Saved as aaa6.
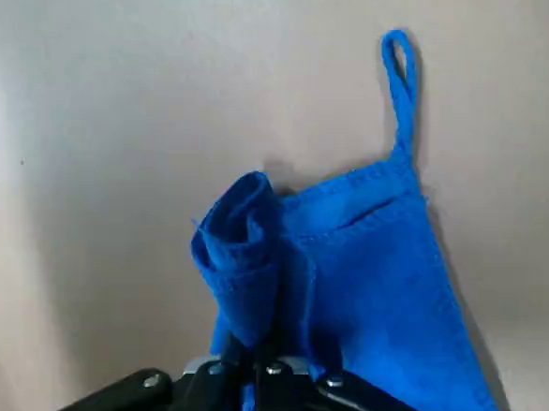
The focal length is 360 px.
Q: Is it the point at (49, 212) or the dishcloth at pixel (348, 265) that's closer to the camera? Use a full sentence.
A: The nearer to the camera, of the point at (49, 212) and the dishcloth at pixel (348, 265), is the dishcloth at pixel (348, 265).
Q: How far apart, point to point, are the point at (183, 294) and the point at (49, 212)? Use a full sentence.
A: The point at (183, 294) and the point at (49, 212) are 13.3 cm apart.
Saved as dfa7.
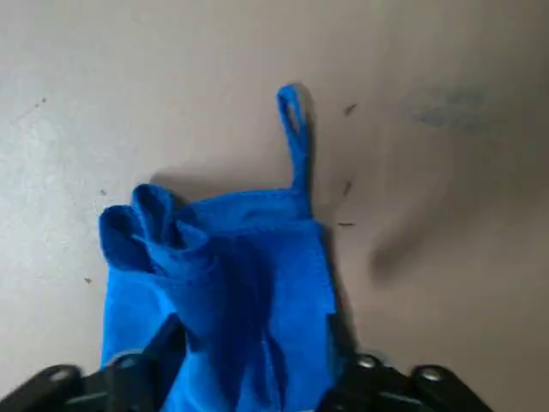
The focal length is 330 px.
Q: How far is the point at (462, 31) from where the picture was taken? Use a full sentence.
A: From the viewpoint of this photo, the point at (462, 31) is 13.1 cm away.
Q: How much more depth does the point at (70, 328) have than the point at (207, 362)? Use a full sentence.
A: The difference in camera distance, the point at (70, 328) minus the point at (207, 362), is 3.4 cm.
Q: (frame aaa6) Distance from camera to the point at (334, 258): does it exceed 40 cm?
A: no
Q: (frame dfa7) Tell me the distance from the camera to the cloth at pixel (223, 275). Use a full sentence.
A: The cloth at pixel (223, 275) lies at roughly 15.7 cm from the camera.
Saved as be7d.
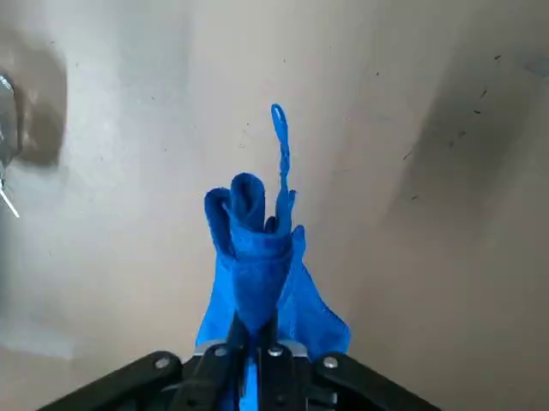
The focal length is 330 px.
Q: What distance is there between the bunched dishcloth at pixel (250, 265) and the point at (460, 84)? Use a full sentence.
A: From the bunched dishcloth at pixel (250, 265) to the point at (460, 84) it is 34.8 cm.
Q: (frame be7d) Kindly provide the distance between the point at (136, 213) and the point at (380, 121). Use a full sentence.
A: The Euclidean distance from the point at (136, 213) to the point at (380, 121) measures 33.7 cm.
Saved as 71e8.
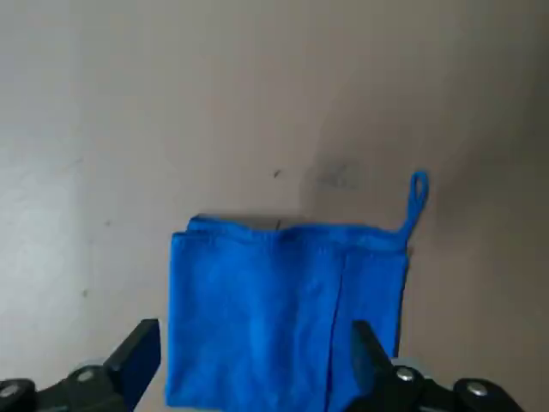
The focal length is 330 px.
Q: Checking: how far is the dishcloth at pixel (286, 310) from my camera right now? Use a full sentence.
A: From the viewpoint of this photo, the dishcloth at pixel (286, 310) is 23.9 cm away.
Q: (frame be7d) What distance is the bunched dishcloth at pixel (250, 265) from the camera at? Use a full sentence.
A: The picture puts the bunched dishcloth at pixel (250, 265) at a depth of 13.3 cm.
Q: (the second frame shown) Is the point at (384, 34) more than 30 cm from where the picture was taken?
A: no
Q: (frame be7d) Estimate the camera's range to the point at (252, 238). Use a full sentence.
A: As far as I can tell, the point at (252, 238) is 13.2 cm from the camera.
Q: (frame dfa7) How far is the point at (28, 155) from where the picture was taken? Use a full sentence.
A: In camera coordinates, the point at (28, 155) has a depth of 15.4 cm.
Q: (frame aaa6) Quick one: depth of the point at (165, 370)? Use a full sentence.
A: The point at (165, 370) lies at roughly 20.8 cm from the camera.
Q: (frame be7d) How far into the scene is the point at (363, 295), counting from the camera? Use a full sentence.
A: The distance from the camera to the point at (363, 295) is 47.2 cm.
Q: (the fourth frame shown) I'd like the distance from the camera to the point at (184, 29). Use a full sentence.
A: The point at (184, 29) lies at roughly 20.9 cm from the camera.
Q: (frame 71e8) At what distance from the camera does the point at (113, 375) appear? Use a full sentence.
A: The distance from the camera to the point at (113, 375) is 10.6 cm.
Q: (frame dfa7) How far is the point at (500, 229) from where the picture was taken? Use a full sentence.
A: The point at (500, 229) is at a depth of 16.6 cm.
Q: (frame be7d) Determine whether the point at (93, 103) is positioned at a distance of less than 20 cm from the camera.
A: no
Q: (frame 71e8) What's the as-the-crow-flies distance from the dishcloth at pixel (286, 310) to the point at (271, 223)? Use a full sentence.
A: A string stretched from the dishcloth at pixel (286, 310) to the point at (271, 223) would measure 6.4 cm.
